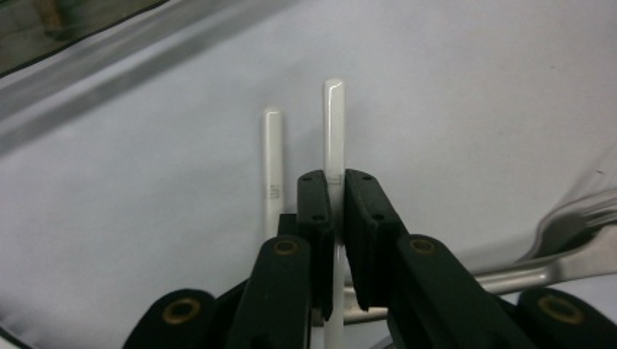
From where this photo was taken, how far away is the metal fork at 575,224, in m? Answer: About 0.143 meters.
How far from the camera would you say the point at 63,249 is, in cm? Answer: About 11.3 centimeters.
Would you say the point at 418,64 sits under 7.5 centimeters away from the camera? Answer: No.
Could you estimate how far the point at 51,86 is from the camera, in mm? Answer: About 115 millimeters.
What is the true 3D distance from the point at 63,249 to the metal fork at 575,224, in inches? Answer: About 8.4 inches.
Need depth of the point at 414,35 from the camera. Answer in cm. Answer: About 14.1 centimeters.
